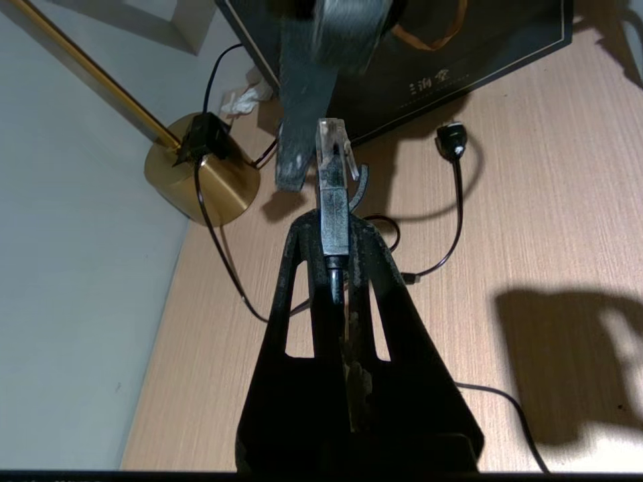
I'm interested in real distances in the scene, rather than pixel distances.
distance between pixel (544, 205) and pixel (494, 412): 198 mm
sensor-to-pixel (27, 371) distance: 399 mm
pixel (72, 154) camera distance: 473 mm
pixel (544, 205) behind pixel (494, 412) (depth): 67 mm
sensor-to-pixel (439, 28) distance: 458 mm
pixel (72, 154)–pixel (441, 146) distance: 411 mm
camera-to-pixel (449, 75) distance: 506 mm
